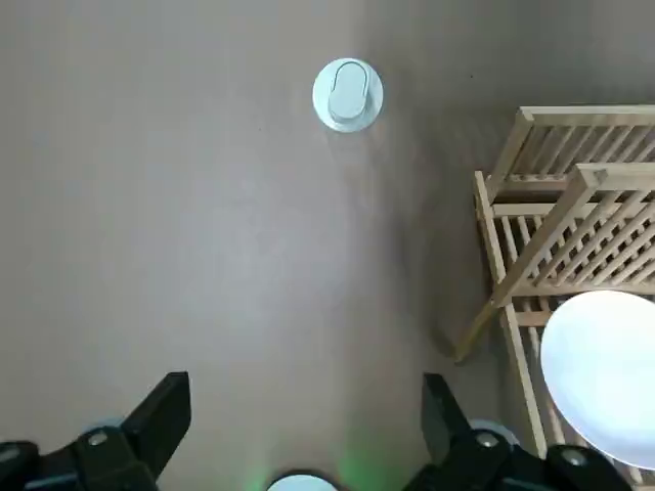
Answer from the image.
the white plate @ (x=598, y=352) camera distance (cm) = 46
